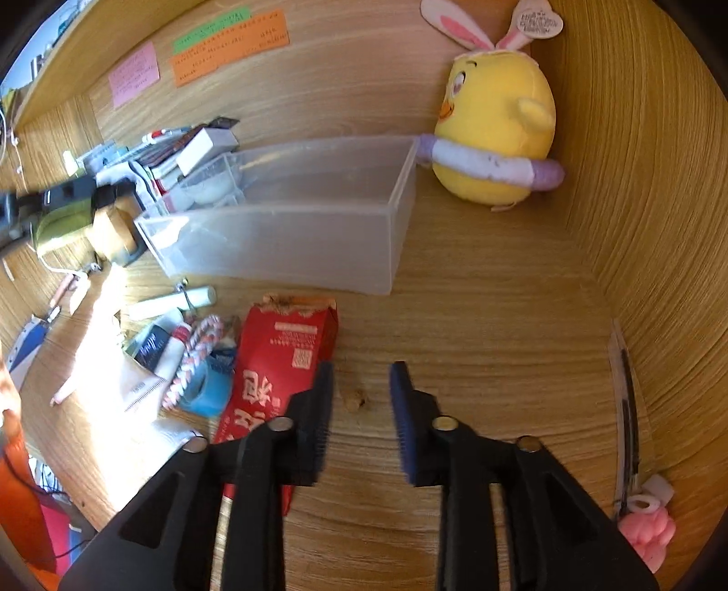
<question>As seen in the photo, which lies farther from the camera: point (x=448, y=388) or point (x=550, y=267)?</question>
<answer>point (x=550, y=267)</answer>
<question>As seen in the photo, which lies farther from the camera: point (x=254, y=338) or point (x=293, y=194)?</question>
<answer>point (x=293, y=194)</answer>
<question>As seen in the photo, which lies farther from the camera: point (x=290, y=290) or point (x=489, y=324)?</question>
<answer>point (x=290, y=290)</answer>
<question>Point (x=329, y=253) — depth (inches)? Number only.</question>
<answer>7.3</answer>
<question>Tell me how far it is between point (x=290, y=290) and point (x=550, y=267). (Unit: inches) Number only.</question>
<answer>8.8</answer>
